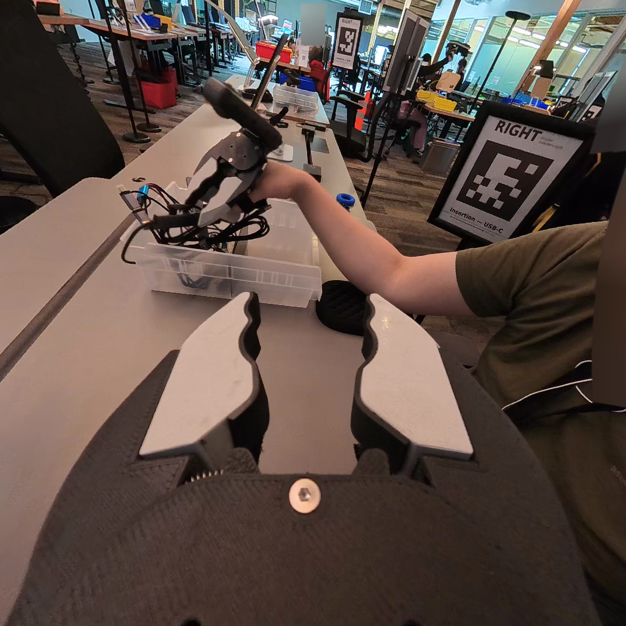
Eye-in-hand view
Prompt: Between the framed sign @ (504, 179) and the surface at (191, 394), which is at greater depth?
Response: The framed sign @ (504, 179).

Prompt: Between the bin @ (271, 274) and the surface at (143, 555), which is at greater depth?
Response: The bin @ (271, 274).

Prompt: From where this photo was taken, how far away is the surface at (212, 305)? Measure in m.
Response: 0.440 m, roughly.

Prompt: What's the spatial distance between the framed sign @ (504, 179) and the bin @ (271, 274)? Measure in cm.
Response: Best guess: 66.2 cm.

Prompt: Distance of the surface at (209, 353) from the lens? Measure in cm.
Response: About 8.9 cm from the camera.

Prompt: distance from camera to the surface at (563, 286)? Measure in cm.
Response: It's 32.1 cm away.

